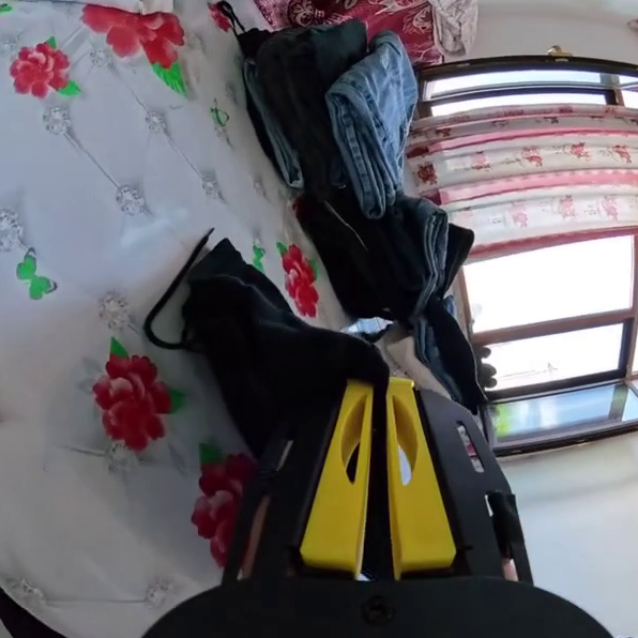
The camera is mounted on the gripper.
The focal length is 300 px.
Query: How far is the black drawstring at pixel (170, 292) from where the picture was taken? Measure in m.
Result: 0.404 m
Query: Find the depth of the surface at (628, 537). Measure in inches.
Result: 41.1 in
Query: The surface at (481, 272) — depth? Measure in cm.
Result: 264.4 cm
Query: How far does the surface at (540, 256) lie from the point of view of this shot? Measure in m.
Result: 2.334 m
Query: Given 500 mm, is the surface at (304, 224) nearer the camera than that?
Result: no
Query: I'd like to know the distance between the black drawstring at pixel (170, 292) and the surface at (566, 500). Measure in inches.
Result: 121.3 in
